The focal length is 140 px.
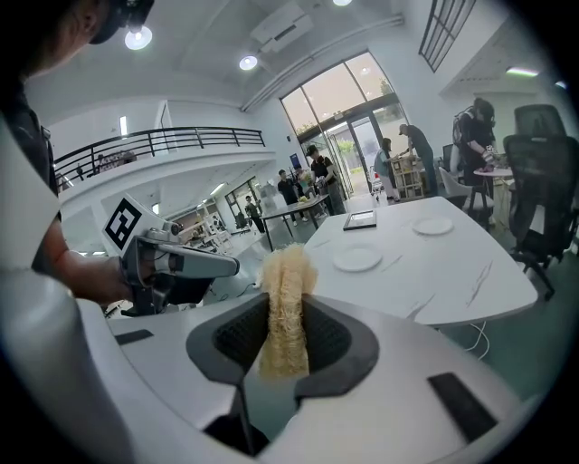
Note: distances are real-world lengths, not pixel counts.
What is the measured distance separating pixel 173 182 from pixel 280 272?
417.1 centimetres

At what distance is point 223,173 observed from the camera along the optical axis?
13.450 feet

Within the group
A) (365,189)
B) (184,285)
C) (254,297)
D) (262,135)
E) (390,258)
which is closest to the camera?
(254,297)

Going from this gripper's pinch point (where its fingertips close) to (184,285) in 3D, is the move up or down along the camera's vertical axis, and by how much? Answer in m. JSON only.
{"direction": "down", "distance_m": 0.026}

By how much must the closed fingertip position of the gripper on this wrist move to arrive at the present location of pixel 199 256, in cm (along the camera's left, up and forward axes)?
(9.7, 1.9, 3.8)

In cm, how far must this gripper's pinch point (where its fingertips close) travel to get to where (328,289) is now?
27.9

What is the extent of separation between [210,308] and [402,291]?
34.7 cm

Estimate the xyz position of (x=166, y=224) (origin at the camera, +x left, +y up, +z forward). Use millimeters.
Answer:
(185, 6, 170)

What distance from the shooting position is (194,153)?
265.9 centimetres

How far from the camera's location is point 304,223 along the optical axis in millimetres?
3749

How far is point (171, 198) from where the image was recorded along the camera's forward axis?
3.494m

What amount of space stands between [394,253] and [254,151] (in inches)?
192.74

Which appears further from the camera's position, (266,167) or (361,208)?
(266,167)

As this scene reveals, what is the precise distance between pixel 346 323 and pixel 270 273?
0.065 metres

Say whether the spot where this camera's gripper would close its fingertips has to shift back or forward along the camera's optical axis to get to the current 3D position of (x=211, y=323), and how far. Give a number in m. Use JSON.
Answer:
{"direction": "back", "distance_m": 0.054}

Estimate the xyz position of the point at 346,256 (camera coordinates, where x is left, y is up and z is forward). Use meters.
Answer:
(-0.199, -0.097, 0.435)

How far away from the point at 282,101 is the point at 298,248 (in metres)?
5.925

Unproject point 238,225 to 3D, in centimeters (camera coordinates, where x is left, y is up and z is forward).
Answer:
(189.8, 11.6, 514.9)

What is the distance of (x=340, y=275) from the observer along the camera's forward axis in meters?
0.368

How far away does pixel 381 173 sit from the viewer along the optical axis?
2694mm

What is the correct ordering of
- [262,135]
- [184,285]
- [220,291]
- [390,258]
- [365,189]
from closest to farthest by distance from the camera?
1. [184,285]
2. [390,258]
3. [220,291]
4. [365,189]
5. [262,135]

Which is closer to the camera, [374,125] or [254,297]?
[254,297]

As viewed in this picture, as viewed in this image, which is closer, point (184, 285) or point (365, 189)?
point (184, 285)

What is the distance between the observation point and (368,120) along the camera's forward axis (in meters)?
3.065

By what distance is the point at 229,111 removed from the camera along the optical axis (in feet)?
11.851

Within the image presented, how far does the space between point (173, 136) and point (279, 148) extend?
11.149 ft

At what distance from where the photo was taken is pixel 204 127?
2.899 m
